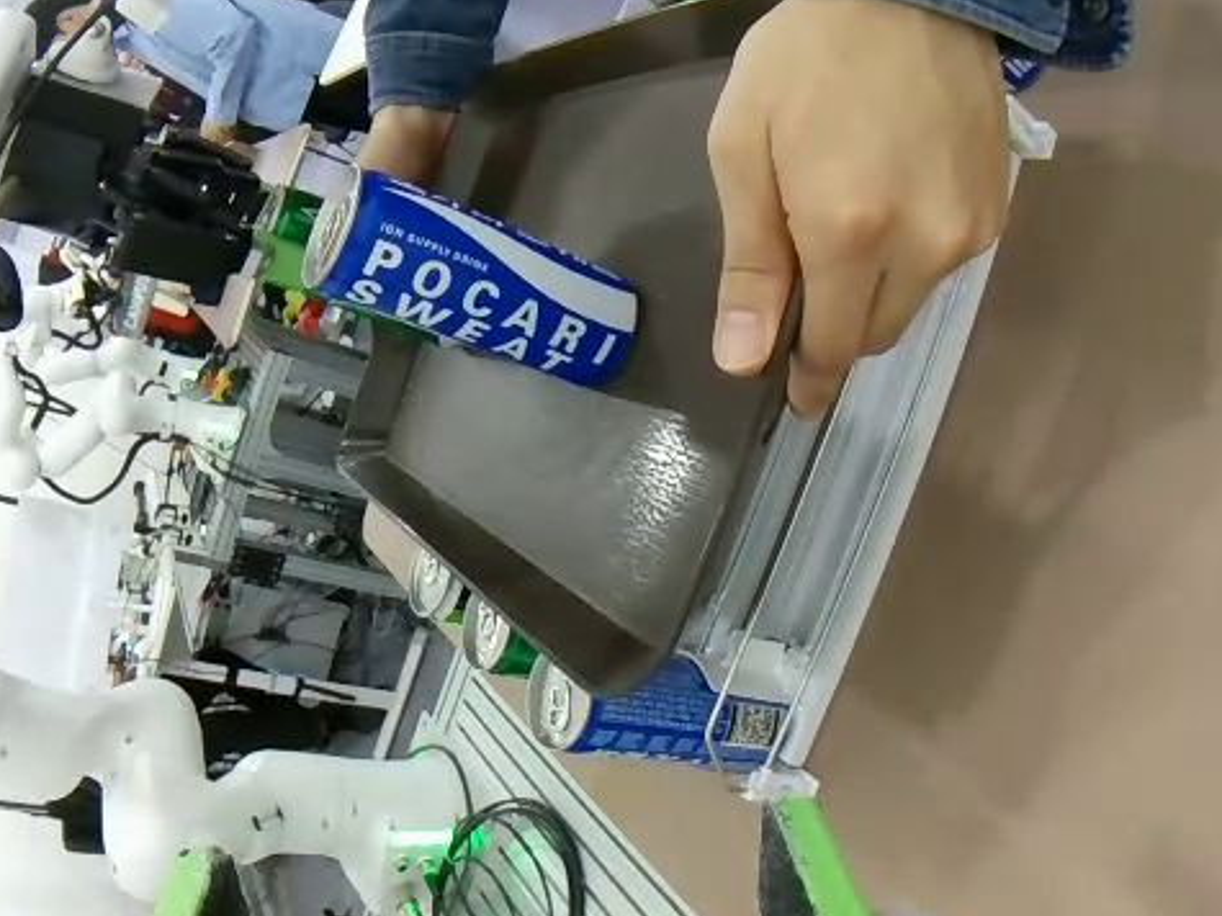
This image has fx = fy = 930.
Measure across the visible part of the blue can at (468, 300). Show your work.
Actual span ≈ 5.1 cm
Edges: (453, 343), (496, 222)
Span in pixels = √((496 - 453)² + (343 - 222)²) = 128 px
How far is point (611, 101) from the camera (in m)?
0.457
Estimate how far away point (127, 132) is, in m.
0.371
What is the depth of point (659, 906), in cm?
75.8
